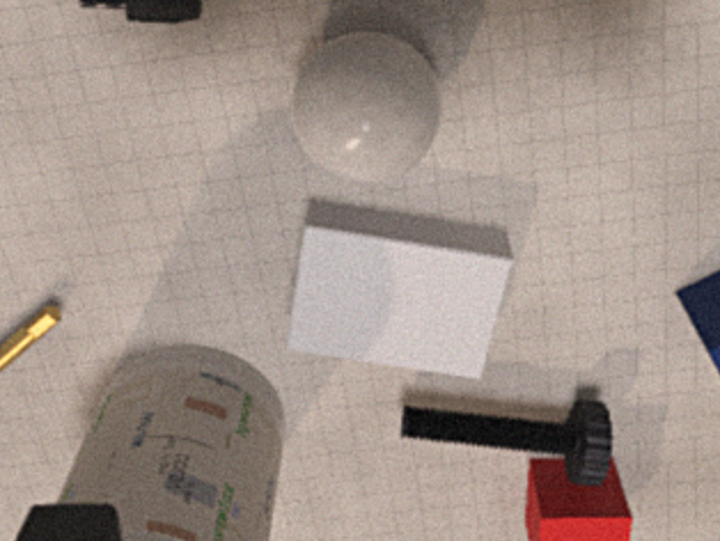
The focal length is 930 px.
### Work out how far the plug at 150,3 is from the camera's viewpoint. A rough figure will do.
10 inches.

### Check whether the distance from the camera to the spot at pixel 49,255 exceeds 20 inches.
No.

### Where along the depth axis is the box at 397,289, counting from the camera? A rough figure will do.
12 inches.

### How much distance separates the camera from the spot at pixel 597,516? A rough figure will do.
13 inches.

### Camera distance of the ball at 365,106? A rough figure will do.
10 inches.

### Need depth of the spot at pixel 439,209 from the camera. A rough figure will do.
12 inches.

